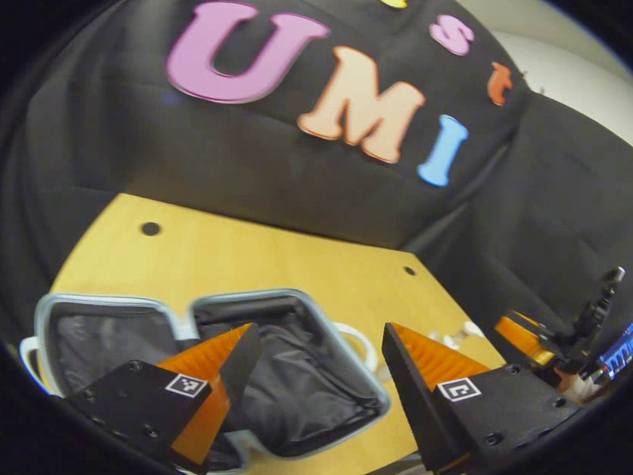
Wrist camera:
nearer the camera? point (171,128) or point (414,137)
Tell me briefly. Of point (414,137) and point (171,128), the one nearer the lens is point (171,128).
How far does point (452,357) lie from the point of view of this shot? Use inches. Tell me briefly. The camera is separated from point (452,357) by 3.5 inches.
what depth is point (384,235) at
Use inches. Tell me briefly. The z-distance from the camera to point (384,235) is 34.6 inches.
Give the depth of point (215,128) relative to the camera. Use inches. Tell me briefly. Point (215,128) has a depth from the camera of 18.7 inches.
